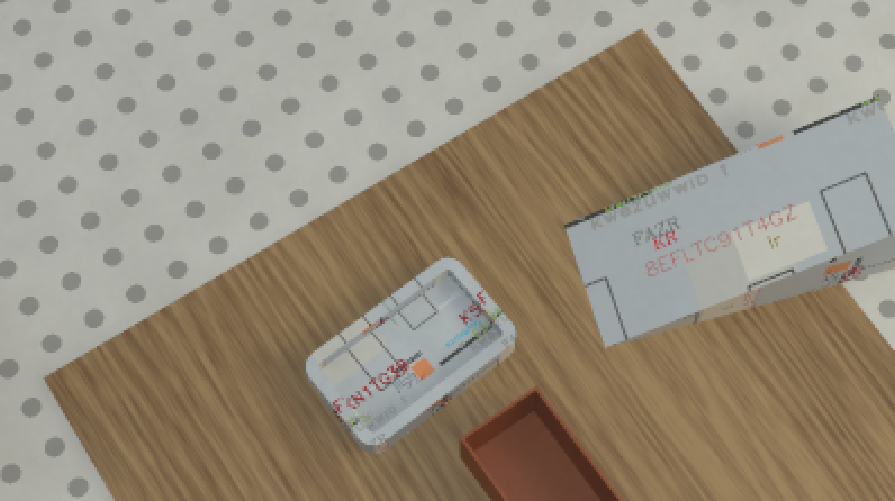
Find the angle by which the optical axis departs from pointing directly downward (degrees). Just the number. 22
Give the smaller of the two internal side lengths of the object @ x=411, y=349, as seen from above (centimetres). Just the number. 5.0
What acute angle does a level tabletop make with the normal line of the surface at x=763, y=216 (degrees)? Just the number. 69
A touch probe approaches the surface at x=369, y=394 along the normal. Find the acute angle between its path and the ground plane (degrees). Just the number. 90
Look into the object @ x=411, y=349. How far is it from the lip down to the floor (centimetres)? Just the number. 1.1
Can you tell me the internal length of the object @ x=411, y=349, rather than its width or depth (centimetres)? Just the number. 9.2
